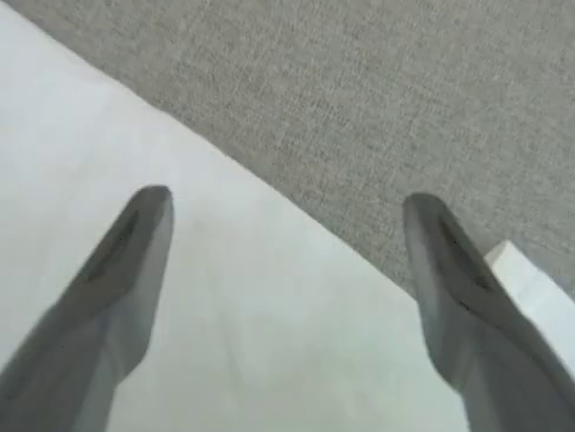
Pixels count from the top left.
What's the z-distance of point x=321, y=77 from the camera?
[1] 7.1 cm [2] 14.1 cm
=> 2
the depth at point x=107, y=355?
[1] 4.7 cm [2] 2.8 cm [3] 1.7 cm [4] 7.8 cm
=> 4
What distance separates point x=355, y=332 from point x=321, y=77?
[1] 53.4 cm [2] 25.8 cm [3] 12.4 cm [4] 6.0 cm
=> 4
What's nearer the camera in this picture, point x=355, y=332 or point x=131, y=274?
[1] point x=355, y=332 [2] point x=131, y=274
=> 2
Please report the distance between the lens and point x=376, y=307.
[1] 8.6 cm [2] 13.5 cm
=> 2
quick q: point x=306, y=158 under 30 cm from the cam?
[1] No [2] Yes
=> 2
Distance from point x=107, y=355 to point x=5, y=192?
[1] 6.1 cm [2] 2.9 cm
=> 1
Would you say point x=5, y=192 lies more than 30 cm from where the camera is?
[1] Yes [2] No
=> 2
